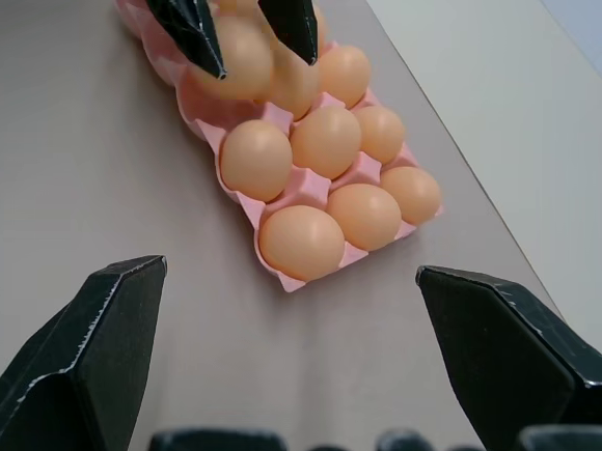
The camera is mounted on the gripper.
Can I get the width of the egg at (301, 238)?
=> About 0.042 m across.
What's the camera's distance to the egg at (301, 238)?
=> Depth: 0.197 m.
